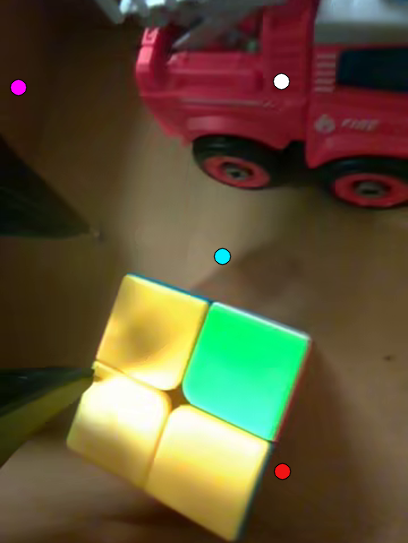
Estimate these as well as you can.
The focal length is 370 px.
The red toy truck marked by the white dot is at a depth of 95 mm.
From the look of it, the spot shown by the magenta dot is 167 mm from the camera.
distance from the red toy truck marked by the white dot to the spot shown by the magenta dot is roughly 129 mm
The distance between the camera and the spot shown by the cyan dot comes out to 143 mm.
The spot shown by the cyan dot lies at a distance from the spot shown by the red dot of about 80 mm.
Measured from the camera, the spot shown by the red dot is 123 mm away.
